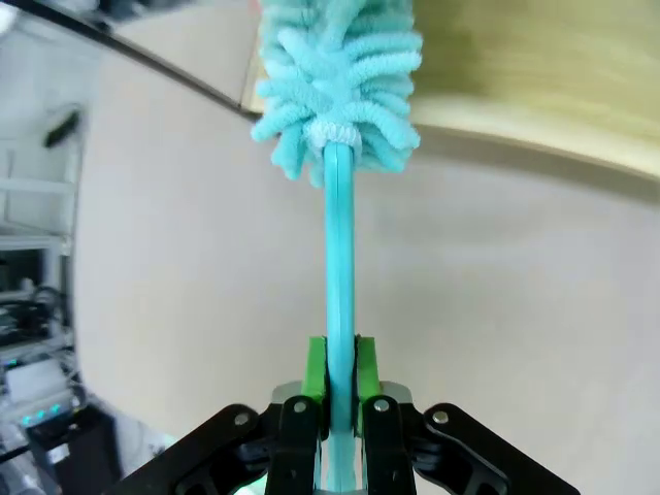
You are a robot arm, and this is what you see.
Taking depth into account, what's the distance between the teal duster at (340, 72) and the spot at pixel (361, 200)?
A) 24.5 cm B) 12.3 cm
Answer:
A
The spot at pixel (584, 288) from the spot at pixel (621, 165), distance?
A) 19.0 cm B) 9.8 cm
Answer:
A
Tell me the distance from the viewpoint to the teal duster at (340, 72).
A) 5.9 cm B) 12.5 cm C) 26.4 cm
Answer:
B
